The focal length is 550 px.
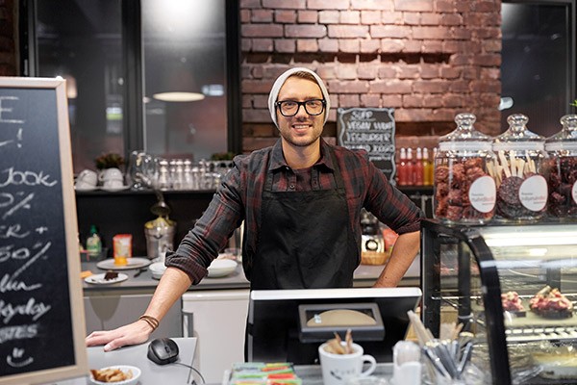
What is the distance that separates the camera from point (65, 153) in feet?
3.83

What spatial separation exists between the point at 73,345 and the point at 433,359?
29.6 inches

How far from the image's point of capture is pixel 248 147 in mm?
3736

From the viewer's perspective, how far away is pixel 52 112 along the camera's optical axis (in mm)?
1168

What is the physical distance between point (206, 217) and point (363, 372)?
3.30ft

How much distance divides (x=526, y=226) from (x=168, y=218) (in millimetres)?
2715

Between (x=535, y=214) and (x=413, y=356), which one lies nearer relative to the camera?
(x=413, y=356)

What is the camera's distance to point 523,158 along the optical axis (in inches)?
59.3

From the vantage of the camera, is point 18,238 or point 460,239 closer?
point 18,238

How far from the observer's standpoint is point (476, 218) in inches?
57.4

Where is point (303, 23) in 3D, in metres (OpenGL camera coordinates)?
(0.10, 1.14, -3.72)

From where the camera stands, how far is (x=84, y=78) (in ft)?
13.1

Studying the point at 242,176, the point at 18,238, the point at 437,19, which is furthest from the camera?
the point at 437,19

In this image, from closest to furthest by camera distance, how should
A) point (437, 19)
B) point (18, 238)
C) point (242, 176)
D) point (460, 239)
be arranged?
1. point (18, 238)
2. point (460, 239)
3. point (242, 176)
4. point (437, 19)

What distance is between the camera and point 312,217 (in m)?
2.14

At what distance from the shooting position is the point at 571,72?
436 centimetres

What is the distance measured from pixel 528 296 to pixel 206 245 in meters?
1.05

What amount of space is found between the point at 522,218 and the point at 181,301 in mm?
2034

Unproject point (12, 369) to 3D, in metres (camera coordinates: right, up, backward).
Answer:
(-0.54, -0.35, -1.09)

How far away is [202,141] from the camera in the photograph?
4098 millimetres

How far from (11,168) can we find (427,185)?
3.00 m

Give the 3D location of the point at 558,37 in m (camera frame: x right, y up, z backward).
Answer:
(2.15, 1.24, -4.39)

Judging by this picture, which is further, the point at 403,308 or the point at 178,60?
the point at 178,60
